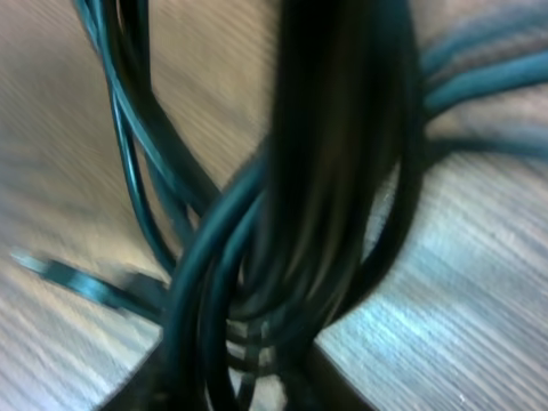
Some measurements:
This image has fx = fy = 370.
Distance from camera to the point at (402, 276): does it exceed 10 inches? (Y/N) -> N
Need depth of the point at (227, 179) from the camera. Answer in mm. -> 196 millimetres
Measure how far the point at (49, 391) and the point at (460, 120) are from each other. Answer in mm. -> 246 millimetres
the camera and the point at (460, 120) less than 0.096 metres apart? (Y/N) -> N
